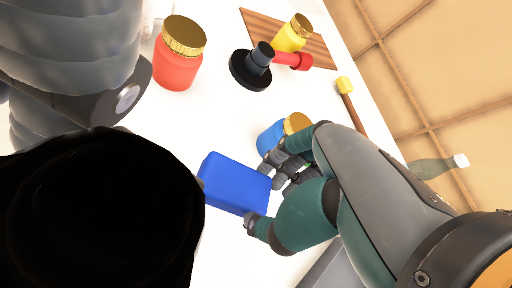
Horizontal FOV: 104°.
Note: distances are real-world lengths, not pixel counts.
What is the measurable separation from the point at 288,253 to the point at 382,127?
0.786 m

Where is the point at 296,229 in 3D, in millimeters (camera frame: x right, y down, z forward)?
(20, 43, 101)

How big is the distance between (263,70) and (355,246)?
416mm

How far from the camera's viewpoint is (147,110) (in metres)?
0.313

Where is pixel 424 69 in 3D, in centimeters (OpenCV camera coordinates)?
(60.3, -26.6, 72.0)

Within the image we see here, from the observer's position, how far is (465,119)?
653mm

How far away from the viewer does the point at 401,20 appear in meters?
0.744

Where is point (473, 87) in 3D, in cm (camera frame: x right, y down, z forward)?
(68.2, -17.7, 63.1)

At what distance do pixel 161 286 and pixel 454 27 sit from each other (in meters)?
0.984

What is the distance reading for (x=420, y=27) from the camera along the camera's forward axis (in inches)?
28.16

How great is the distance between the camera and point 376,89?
0.852 m

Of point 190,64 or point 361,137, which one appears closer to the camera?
point 361,137

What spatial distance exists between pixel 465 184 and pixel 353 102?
0.455 meters

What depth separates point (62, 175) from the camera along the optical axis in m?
0.020

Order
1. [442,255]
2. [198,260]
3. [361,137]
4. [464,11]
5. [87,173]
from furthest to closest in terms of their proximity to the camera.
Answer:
[464,11]
[198,260]
[361,137]
[442,255]
[87,173]

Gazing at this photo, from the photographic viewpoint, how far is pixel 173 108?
0.337m

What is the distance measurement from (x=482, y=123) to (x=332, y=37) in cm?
57.3

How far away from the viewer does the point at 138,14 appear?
0.073 ft

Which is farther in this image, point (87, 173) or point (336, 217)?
point (336, 217)

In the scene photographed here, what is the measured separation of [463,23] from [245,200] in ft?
2.984

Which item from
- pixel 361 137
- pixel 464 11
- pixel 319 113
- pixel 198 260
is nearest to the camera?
pixel 361 137

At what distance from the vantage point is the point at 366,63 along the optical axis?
87.1cm

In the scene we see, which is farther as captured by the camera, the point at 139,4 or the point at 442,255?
the point at 442,255
